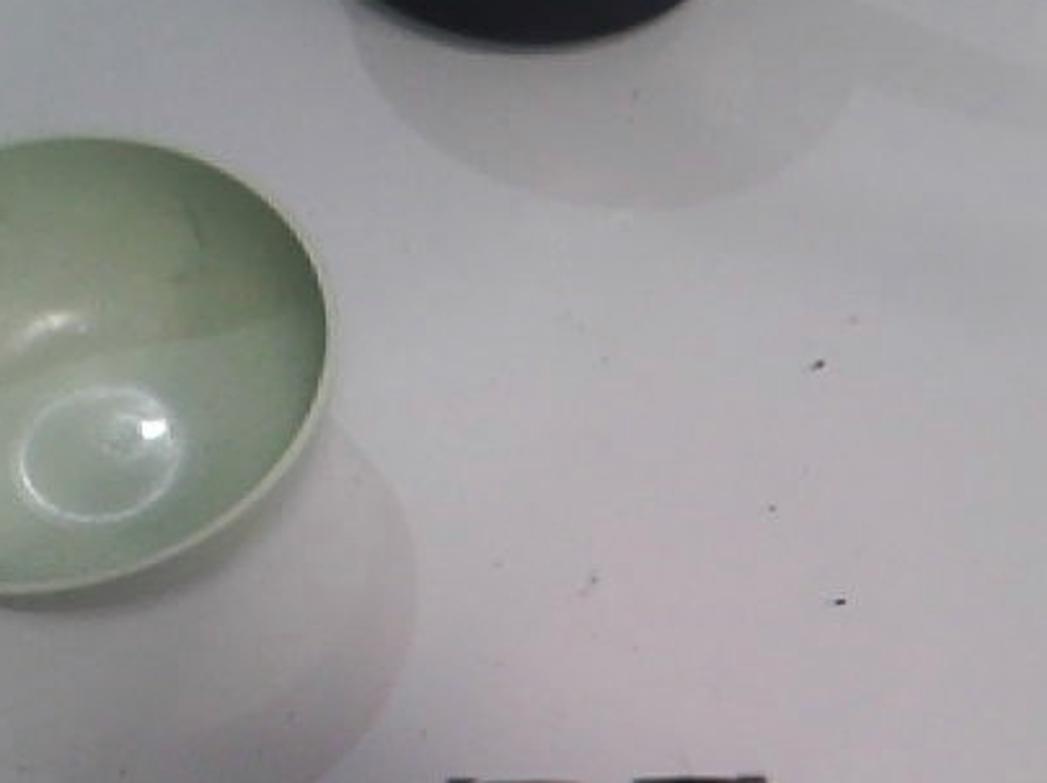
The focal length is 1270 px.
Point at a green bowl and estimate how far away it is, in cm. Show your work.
Position in the image: (50, 363)
Edges: (46, 140), (46, 590)
Apparent size = 590 − 140 = 450 px
Actual size ≈ 12.4 cm
Distance = focal length × actual size ÷ apparent size = 1270 × 12.4 ÷ 450 = 35.0 cm
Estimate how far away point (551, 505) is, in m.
0.37
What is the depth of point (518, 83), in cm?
44.5
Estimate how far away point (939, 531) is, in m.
0.38
